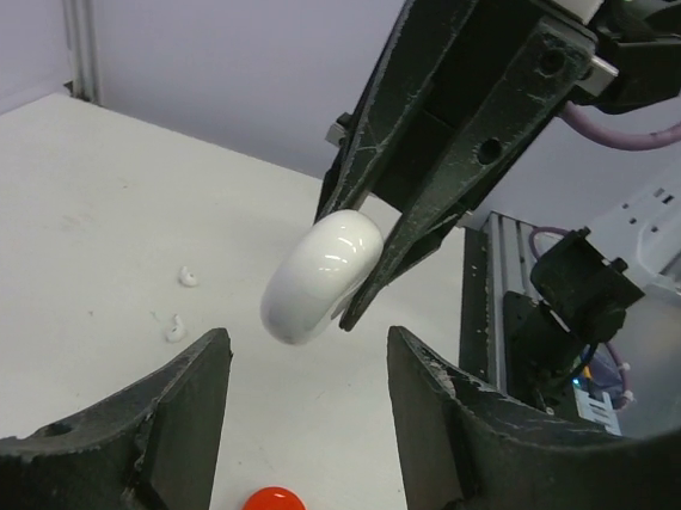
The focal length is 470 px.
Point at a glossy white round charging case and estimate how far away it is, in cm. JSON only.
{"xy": [324, 270], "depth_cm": 13.0}
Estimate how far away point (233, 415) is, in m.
0.40
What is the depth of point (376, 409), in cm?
43.1
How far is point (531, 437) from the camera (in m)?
0.07
